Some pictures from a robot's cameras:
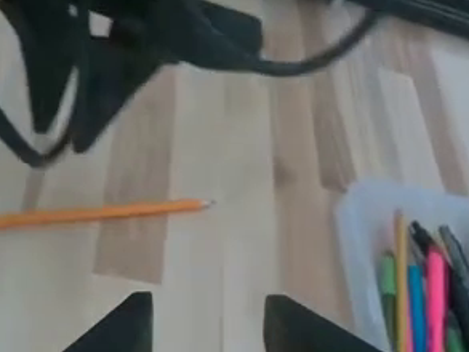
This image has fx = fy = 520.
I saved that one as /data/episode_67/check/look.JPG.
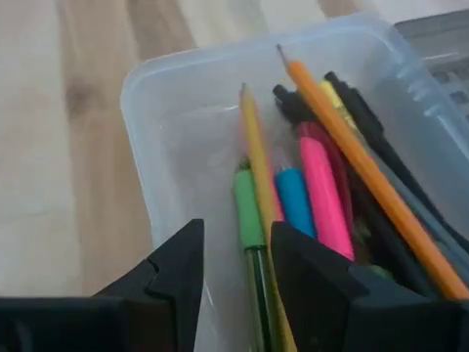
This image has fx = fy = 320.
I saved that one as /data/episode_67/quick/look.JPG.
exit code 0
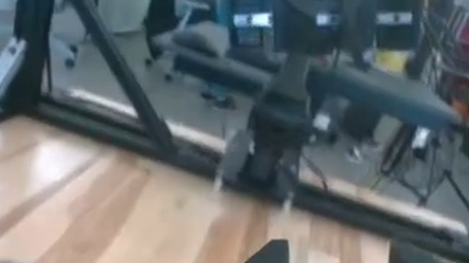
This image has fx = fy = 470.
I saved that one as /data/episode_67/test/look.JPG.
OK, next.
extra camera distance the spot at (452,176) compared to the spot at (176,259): 3405 mm
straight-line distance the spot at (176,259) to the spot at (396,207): 442 mm
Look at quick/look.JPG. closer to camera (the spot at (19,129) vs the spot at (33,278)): the spot at (33,278)
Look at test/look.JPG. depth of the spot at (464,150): 4447 mm
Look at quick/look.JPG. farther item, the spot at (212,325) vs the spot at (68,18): the spot at (68,18)
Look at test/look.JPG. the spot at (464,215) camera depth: 3175 mm
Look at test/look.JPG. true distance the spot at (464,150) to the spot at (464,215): 1483 mm
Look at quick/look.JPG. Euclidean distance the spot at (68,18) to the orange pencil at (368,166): 183 mm
